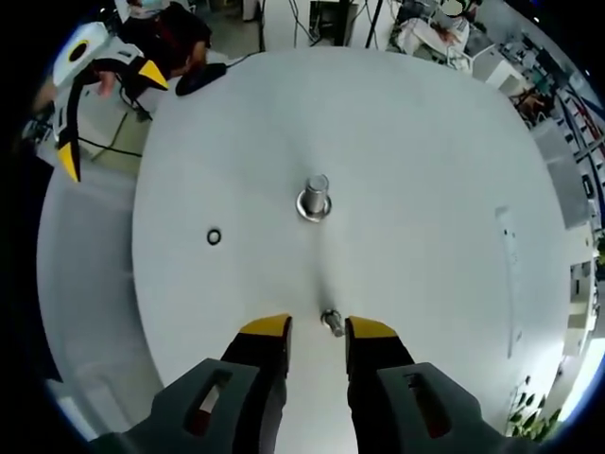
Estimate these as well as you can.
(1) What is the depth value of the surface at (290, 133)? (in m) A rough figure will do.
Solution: approx. 0.24m
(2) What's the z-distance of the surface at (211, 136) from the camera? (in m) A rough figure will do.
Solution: approx. 0.24m
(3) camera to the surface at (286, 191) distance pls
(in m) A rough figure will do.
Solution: approx. 0.22m
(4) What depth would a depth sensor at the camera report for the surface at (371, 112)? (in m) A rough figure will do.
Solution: approx. 0.26m
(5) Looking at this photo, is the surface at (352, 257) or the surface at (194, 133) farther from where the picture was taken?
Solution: the surface at (194, 133)
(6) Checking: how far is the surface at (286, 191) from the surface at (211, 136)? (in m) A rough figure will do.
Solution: approx. 0.15m
